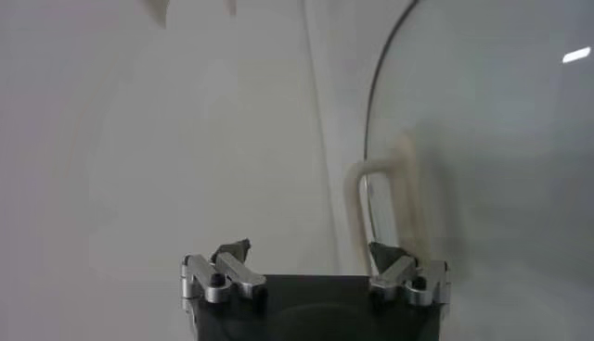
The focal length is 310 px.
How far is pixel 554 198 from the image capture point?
0.14m

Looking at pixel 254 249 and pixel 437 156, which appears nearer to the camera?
pixel 437 156

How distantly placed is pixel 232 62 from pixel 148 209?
0.966 feet

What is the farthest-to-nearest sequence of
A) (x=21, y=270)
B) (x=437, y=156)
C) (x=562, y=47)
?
(x=21, y=270) → (x=437, y=156) → (x=562, y=47)

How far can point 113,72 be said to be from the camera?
51.0cm

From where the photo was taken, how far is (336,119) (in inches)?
17.28

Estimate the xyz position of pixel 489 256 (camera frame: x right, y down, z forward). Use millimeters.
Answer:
(115, 51, 183)

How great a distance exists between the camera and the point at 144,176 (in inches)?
20.54

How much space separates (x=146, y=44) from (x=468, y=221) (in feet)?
1.79

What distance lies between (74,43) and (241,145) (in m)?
0.32

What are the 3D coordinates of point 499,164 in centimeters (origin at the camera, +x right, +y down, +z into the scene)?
(10.9, -0.4, 16.4)

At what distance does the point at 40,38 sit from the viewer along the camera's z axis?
49.6 centimetres

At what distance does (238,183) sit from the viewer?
53.9 cm

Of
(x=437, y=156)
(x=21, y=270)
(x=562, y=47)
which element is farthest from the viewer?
(x=21, y=270)

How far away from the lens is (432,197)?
25.4 centimetres

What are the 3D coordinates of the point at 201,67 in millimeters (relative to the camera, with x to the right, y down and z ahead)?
(-167, -181, 526)

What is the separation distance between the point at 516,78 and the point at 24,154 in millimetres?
662

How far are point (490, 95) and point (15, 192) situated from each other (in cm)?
67.0

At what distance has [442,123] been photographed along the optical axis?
0.677 ft

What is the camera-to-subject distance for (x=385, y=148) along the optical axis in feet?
0.97

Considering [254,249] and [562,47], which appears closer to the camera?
[562,47]

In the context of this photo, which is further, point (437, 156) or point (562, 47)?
point (437, 156)

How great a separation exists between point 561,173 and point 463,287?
0.372ft
